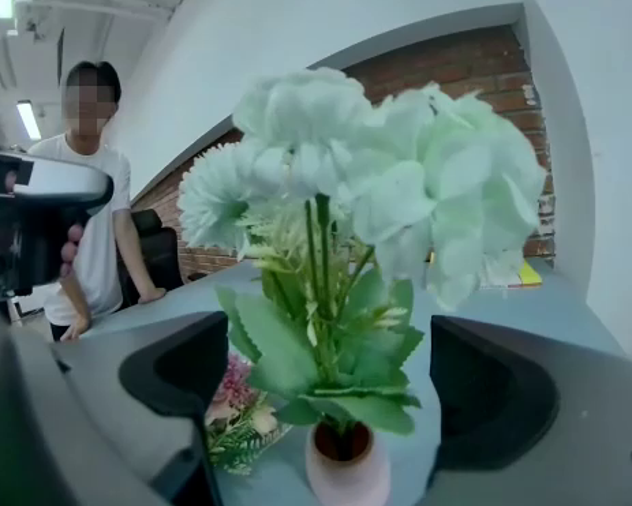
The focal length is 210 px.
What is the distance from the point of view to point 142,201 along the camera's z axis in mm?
2108

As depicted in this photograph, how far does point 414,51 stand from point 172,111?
4.555 feet

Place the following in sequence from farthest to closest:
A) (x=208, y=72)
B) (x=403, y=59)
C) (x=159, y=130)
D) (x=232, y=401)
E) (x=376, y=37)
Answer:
(x=159, y=130), (x=208, y=72), (x=403, y=59), (x=376, y=37), (x=232, y=401)

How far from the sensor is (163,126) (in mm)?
1096

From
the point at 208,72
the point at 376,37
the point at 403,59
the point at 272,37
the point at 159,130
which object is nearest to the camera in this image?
the point at 376,37

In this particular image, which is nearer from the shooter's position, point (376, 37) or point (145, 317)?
point (376, 37)

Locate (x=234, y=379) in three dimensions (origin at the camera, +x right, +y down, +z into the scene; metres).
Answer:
(-0.086, 0.136, 0.200)

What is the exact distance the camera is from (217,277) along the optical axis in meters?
0.844

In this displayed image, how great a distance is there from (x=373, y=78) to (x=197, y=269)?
5.543 feet

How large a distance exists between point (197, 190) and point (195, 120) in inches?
45.86

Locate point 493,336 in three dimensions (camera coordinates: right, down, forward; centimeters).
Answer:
(5.5, 2.8, 5.2)

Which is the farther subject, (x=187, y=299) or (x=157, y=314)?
(x=187, y=299)

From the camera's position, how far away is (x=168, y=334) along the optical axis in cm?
5.7

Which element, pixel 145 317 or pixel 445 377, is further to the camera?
pixel 145 317

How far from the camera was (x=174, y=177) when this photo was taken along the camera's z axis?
1418 mm

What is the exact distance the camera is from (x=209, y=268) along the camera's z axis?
1403mm

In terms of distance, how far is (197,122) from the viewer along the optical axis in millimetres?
844

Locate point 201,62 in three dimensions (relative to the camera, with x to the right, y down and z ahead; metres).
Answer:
(-0.622, -0.959, 0.715)

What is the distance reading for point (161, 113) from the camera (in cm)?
107.9

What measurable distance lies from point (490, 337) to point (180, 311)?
0.699m

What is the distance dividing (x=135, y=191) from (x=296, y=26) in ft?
7.985

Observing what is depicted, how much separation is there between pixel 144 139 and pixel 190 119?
3.556 feet

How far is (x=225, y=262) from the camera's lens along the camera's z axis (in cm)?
124.7
